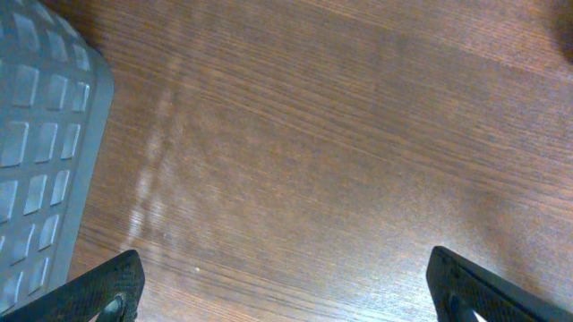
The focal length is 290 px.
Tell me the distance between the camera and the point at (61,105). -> The point at (61,105) sits about 0.195 meters away.
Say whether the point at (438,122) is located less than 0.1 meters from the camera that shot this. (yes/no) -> No
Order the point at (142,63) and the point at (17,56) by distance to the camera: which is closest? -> Should be the point at (17,56).
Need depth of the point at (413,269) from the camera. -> Maybe 0.254 meters.
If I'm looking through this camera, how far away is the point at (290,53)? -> Approximately 0.249 meters.
